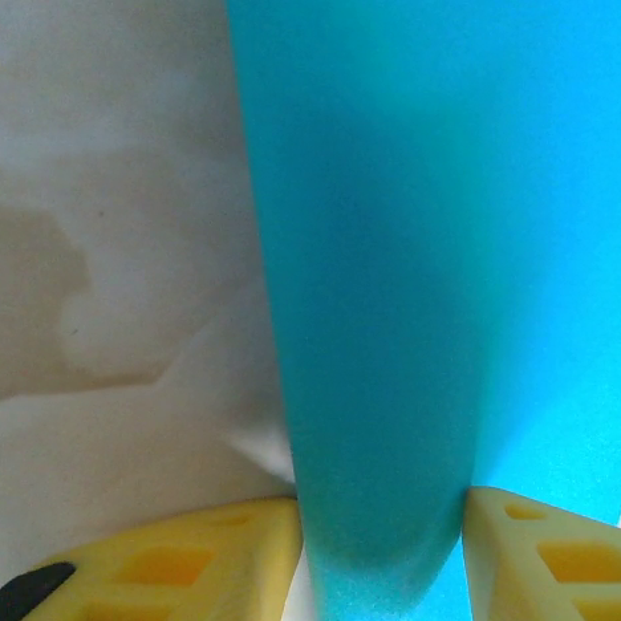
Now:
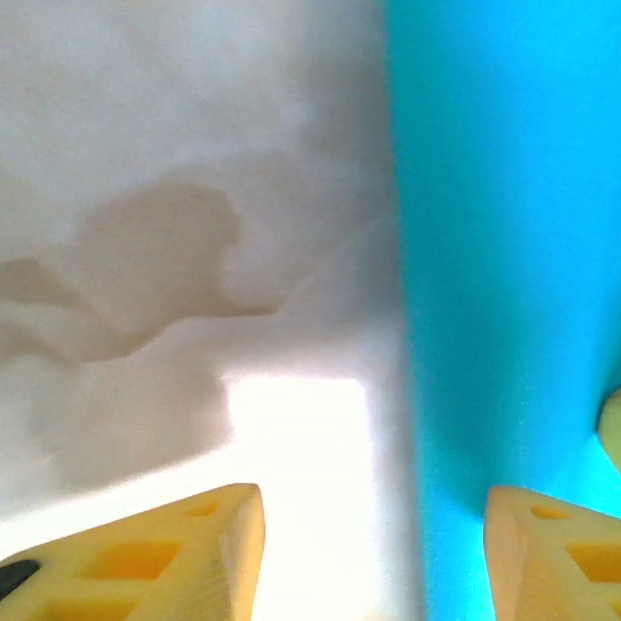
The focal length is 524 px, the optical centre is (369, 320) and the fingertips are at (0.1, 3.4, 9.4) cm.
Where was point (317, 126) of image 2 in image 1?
[198, 108]
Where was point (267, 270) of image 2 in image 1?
[135, 324]
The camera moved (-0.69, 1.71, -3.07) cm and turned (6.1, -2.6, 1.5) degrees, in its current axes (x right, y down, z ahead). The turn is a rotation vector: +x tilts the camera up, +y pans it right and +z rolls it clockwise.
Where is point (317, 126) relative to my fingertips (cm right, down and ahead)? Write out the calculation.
In image 1: (198, 108)
Lens distortion: small
Without the rotation = (198, 108) rotated by (-6.1, 2.6, -1.5) degrees = (225, 177)
Parallax in x = 225 − 317 = -92 px
Pixels from centre = 225 − 369 = -144 px
Depth = (focal length × move right − pixels from centre × move ahead) ÷ parallax = (524 × (-0.69) − (-144) × (-3.07)) ÷ (-92) = (-361.56 − 442.08) ÷ (-92) = -803.64 ÷ (-92) = 8.7 cm
Right of the camera = (x − centre x) × depth ÷ focal length = (317 − 369) × 8.7 ÷ 524 = -0.9 cm
Down from the camera = (y − centre y) × depth ÷ focal length = (126 − 320) × 8.7 ÷ 524 = -3.2 cm
From the fingertips = (right, down, depth) − fingertips = (-0.9, -3.2, 8.7) − (0.1, 3.4, 9.4) = (-1.0, -6.6, -0.7) cm
Between the fingers? no
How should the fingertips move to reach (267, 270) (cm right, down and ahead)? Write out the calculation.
In image 1: (135, 324)
Lens distortion: small
Without the rotation = (135, 324) rotated by (-6.1, 2.6, -1.5) degrees = (162, 385)
Parallax in y = 385 − 270 = 115 px
Pixels from centre = 385 − 320 = 65 px
Depth = (focal length × move down − pixels from centre × move ahead) ÷ parallax = (524 × 1.71 − 65 × (-3.07)) ÷ 115 = (896.04 − (-199.55)) ÷ 115 = 1095.59 ÷ 115 = 9.5 cm
Right of the camera = (x − centre x) × depth ÷ focal length = (267 − 369) × 9.5 ÷ 524 = -1.8 cm
Down from the camera = (y − centre y) × depth ÷ focal length = (270 − 320) × 9.5 ÷ 524 = -0.9 cm
From the fingertips = (right, down, depth) − fingertips = (-1.8, -0.9, 9.5) − (0.1, 3.4, 9.4) = (-1.9, -4.3, 0.1) cm
Between the fingers? no
